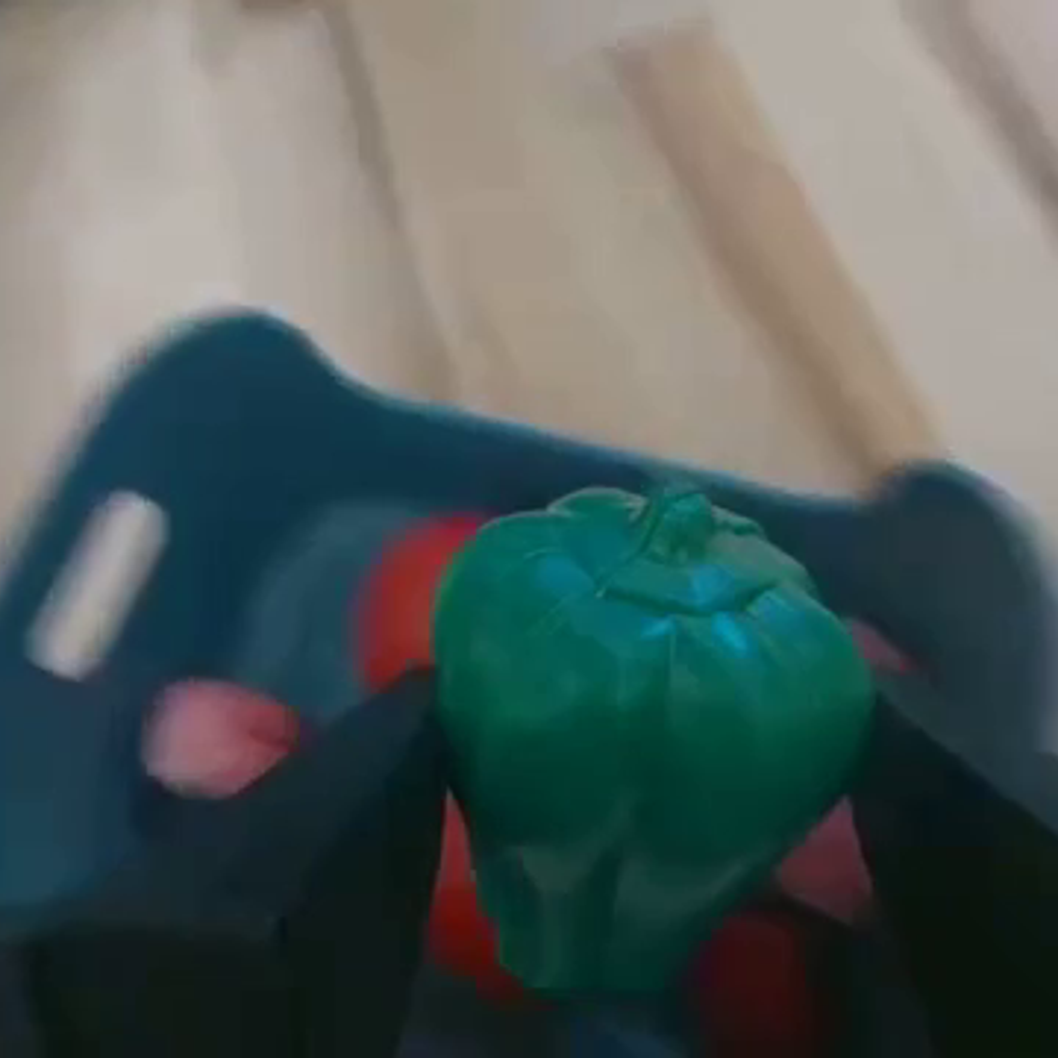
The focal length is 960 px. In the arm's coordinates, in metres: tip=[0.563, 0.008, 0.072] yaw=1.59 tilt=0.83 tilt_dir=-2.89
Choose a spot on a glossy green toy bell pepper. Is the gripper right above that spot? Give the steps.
Glossy green toy bell pepper: at (648, 715)
Where the gripper would land: (654, 697)
Gap right in the image: about 0.003 m
Gap up in the image: about -0.008 m
Image right, in the arm's axes = (cos(yaw), sin(yaw)) = (cos(1.59), sin(1.59)) = (-0.019, 1.000)
Image up, in the arm's axes = (-sin(yaw), cos(yaw)) = (-1.000, -0.019)
Move = gap right * image right + gap up * image up = 0.003 * (-0.019, 1.000) + (-0.008) * (-1.000, -0.019) = (0.008, 0.003) m
Goal = tip + move = (0.563, 0.008) + (0.008, 0.003) = (0.571, 0.011) m
Length of the move = sqrt(0.008^2 + 0.003^2) = 0.009 m
Lined up (within 0.02 m)? 0.009 < 0.02, so yes
